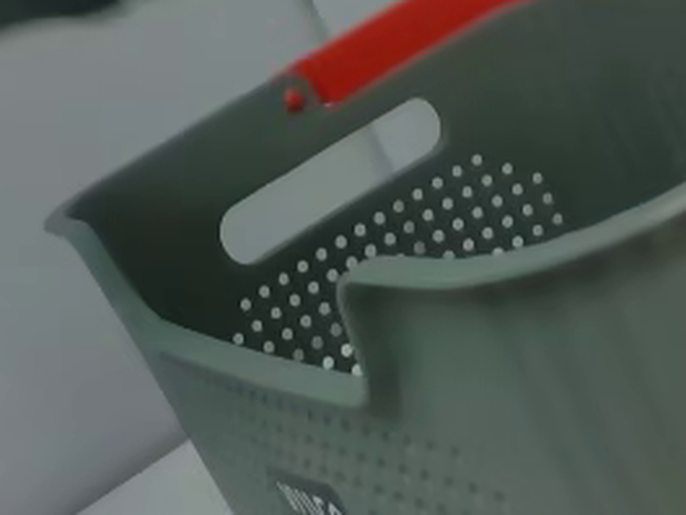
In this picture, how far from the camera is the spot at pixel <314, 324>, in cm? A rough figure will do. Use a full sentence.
From where the picture was taken, the spot at pixel <314, 324> is about 66 cm away.
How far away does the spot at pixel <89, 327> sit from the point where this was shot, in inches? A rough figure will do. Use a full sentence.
The camera sees the spot at pixel <89, 327> at a depth of 35 in.
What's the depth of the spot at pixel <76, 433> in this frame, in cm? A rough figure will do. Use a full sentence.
The camera sees the spot at pixel <76, 433> at a depth of 90 cm.
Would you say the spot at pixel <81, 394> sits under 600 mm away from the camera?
nope
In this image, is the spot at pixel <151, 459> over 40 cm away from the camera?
yep
